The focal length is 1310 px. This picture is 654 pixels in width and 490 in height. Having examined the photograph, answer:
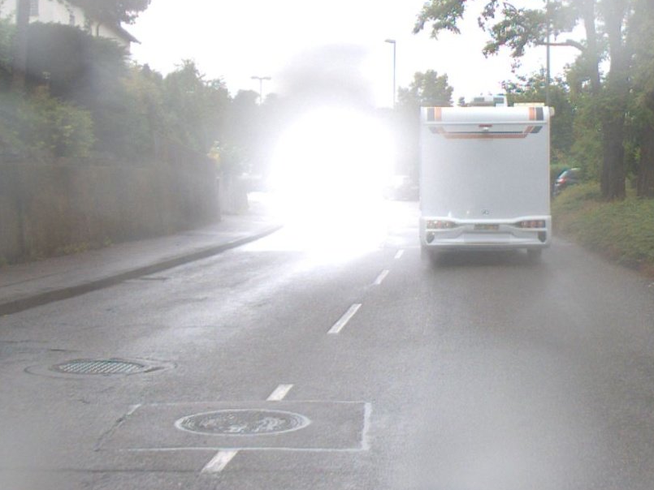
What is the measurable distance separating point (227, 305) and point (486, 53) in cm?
2362

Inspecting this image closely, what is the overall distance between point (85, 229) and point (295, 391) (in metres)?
16.6

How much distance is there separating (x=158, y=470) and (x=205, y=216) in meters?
31.3

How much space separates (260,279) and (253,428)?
12007 millimetres

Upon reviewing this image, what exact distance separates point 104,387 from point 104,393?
0.94 feet

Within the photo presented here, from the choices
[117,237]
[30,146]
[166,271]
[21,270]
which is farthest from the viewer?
[117,237]

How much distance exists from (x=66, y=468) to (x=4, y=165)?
50.3 feet

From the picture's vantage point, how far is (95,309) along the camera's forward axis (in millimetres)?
15823

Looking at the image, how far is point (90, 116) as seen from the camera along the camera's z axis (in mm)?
26605

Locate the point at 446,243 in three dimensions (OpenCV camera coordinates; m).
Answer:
(1.97, -0.01, 21.67)

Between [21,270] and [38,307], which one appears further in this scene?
[21,270]

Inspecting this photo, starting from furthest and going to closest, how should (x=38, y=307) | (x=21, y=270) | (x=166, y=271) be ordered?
(x=166, y=271) → (x=21, y=270) → (x=38, y=307)

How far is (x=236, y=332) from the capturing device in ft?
43.8

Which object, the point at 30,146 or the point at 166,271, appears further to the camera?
the point at 30,146

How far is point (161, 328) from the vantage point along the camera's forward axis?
13.4 m

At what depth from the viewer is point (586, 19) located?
3208 cm

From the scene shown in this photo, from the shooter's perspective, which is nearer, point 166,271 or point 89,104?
point 166,271

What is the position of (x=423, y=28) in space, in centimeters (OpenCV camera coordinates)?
(226, -487, 3070)

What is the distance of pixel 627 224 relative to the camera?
22997mm

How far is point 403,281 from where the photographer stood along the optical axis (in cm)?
1888

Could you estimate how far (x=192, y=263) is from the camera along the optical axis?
24.7 m

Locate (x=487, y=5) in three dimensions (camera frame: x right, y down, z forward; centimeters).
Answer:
(444, -636, 3600)

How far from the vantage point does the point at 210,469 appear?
710cm
